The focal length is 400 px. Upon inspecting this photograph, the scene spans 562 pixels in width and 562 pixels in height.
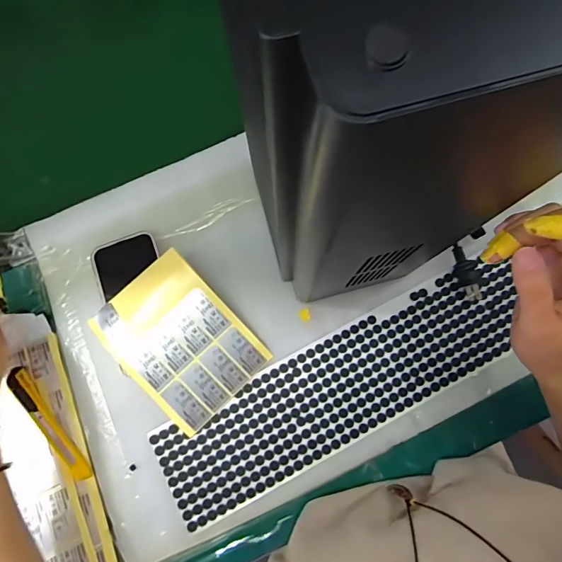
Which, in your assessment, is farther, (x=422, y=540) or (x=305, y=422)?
(x=305, y=422)

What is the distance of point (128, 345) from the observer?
41.4cm

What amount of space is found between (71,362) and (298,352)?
251mm

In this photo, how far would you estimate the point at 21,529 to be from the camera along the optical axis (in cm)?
32.1

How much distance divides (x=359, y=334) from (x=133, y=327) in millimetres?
240

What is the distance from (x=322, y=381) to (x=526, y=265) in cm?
24.1

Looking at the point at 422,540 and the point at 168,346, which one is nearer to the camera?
the point at 422,540

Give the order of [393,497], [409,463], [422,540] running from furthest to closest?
[409,463]
[393,497]
[422,540]

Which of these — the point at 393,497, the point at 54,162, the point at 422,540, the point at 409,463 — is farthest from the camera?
the point at 54,162

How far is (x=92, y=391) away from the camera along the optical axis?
43.2 cm

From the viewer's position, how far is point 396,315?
436mm

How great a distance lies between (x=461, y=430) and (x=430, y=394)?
51 mm

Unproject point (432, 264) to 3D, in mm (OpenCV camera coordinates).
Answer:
(169, -19, 446)

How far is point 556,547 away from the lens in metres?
0.232

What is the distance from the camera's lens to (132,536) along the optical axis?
39.9 centimetres

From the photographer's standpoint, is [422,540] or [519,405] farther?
[519,405]

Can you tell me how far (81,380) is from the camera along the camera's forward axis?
43.6 cm

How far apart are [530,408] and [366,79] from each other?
360 millimetres

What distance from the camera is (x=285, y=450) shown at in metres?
0.411

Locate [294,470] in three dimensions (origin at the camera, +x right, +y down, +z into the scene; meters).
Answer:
(0.013, 0.193, 0.406)

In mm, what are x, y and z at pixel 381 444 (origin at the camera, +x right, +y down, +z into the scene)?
(104, 168, 411)

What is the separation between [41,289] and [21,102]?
0.302 meters

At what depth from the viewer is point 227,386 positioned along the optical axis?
1.375 feet
